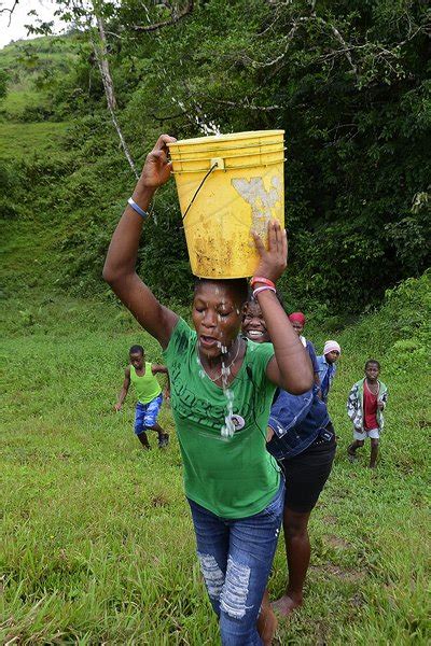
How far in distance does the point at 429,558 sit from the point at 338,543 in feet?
2.57

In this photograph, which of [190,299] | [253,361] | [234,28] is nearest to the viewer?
[253,361]

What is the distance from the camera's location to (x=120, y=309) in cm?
1642

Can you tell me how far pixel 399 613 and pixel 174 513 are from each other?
2.07 m

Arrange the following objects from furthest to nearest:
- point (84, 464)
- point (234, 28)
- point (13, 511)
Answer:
point (234, 28)
point (84, 464)
point (13, 511)

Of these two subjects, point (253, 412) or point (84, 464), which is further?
point (84, 464)

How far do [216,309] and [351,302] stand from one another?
11.7 m

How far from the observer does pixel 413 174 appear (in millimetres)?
12227

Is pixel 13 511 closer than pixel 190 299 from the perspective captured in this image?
Yes

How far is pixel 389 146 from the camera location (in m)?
12.3

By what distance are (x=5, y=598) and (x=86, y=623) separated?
1.34 feet

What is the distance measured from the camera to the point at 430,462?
6430mm

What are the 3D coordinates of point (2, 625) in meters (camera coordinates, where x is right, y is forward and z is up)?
(-0.85, 2.44, -1.21)

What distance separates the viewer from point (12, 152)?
2509 cm

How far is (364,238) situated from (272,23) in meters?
4.67

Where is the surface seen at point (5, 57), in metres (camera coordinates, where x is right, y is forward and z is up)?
(-13.31, 38.72, 16.87)

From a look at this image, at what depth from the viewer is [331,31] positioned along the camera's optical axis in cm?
1148

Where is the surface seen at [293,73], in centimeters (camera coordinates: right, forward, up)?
(172, 1345, 550)

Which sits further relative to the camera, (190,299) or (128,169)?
(128,169)

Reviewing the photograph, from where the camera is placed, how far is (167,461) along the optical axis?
22.0ft

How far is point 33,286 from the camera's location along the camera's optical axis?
19.1 meters

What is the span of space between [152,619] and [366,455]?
4586 millimetres

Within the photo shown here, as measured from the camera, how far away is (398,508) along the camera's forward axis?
5035 millimetres
